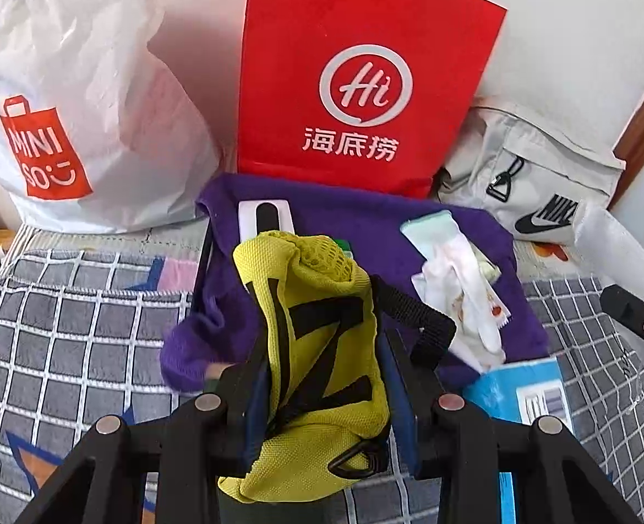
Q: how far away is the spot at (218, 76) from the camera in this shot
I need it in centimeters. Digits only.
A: 34.5
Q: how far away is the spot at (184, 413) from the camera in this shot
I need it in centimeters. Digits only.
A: 7.4
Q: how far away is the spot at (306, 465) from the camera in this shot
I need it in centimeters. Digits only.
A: 9.3
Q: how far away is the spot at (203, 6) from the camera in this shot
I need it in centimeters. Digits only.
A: 27.8
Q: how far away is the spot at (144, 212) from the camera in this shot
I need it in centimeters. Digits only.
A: 28.9
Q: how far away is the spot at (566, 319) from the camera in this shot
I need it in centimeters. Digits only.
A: 36.7
